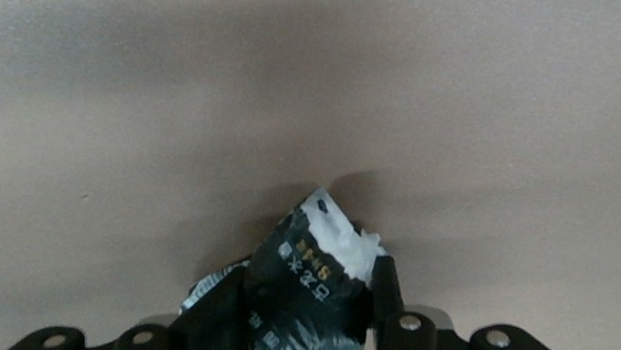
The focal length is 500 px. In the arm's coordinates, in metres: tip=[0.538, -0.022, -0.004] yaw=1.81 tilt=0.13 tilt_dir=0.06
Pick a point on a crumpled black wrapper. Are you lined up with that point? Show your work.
Crumpled black wrapper: pixel (314, 307)
Where the gripper would land: (309, 283)
Offset right in the image ≈ 0.005 m
Offset up in the image ≈ 0.014 m (measured parallel to the ground, though from here the point appears below the landing spot)
Image right, in the arm's axes = (cos(yaw), sin(yaw)) = (cos(1.81), sin(1.81)) = (-0.237, 0.972)
Image up, in the arm's axes = (-sin(yaw), cos(yaw)) = (-0.972, -0.237)
Move = offset right × image right + offset up × image up = 0.005 × (-0.237, 0.972) + 0.014 × (-0.972, -0.237) = (-0.015, 0.002) m
Target = tip + move = (0.538, -0.022) + (-0.015, 0.002) = (0.523, -0.020) m
Distance to move = √((-0.015)² + 0.002²) = 0.015 m
Lined up (within 0.02 m)? 0.015 < 0.02, so yes
